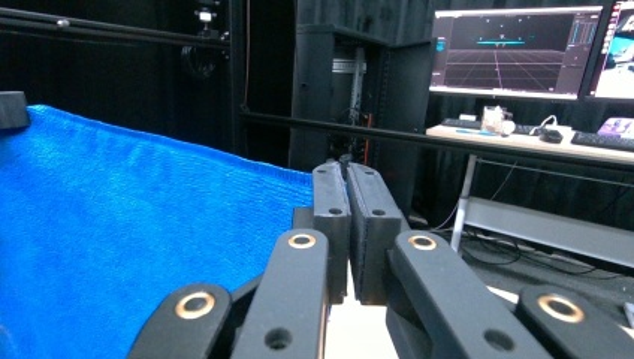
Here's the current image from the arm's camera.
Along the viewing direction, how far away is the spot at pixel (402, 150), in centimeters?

About 169.2 cm from the camera.

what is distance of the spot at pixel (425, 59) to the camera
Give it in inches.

The camera is 57.7 in from the spot at pixel (425, 59).

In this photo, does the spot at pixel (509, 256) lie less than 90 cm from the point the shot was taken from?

No.

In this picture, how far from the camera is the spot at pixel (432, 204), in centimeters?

203.3 cm from the camera.

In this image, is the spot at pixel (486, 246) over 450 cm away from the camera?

No.

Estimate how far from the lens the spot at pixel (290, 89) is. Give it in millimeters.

1476 mm or so.

